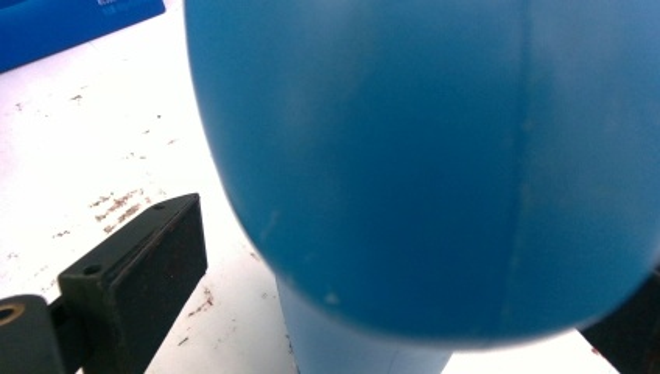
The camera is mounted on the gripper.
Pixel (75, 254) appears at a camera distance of 0.185 m.
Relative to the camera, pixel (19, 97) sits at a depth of 0.269 m.
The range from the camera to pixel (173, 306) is 0.077 m.
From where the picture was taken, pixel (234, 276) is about 0.179 m away.
